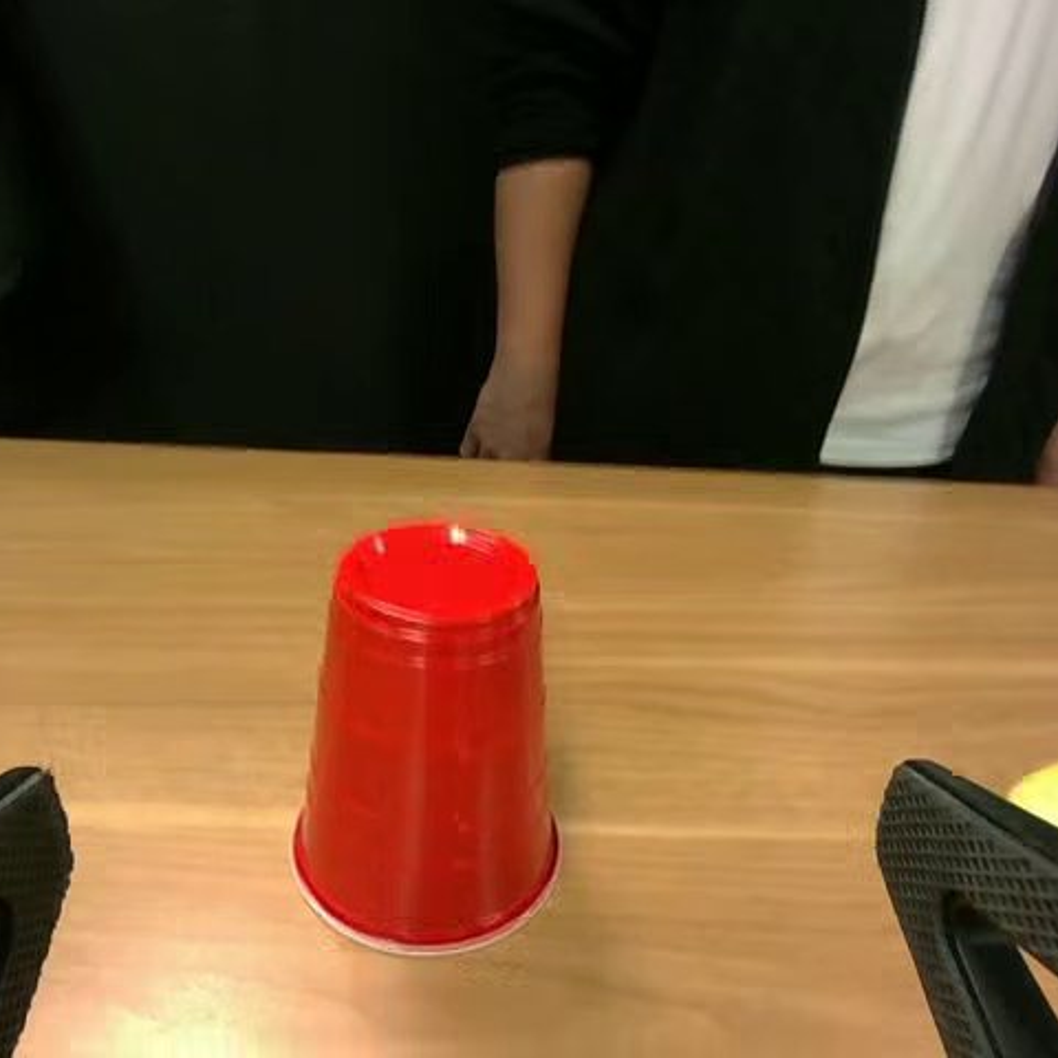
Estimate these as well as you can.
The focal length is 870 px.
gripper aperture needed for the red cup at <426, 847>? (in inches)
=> 2.8 in
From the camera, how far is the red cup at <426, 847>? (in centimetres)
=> 25.8 cm
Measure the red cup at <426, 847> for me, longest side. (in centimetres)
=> 13.4 cm
